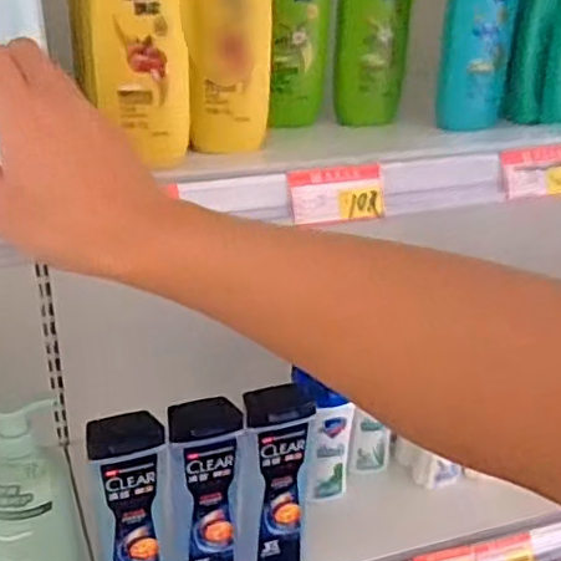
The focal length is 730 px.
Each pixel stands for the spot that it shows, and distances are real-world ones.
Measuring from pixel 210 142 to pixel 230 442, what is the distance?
0.813ft

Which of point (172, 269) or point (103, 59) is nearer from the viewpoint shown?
point (172, 269)

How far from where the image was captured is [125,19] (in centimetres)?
45.5

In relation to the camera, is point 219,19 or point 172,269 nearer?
point 172,269

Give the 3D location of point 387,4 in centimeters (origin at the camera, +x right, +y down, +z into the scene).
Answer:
(8.1, -21.3, 60.6)

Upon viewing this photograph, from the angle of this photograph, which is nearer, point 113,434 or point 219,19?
point 219,19

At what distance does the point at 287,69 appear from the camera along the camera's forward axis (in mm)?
609

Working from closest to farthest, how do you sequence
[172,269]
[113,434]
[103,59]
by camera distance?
[172,269] → [103,59] → [113,434]

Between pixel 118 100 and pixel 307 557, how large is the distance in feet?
1.767

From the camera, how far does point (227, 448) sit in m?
0.608

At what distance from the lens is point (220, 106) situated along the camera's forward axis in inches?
20.76

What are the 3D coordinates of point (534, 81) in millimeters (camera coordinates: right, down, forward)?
(202, -158, 632)

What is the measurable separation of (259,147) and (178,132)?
0.235 ft

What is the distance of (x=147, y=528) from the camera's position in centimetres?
60.7

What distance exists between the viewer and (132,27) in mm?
458

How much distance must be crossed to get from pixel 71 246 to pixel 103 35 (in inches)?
7.01

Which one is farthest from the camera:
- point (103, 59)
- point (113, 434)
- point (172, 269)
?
point (113, 434)

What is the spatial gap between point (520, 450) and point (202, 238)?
0.163m

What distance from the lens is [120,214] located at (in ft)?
1.129

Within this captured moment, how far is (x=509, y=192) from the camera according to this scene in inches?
22.56

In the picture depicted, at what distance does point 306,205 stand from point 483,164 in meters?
0.151

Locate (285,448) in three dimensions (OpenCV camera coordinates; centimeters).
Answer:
(0.3, 14.8, 63.3)

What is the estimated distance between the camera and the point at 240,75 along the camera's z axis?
52.5cm
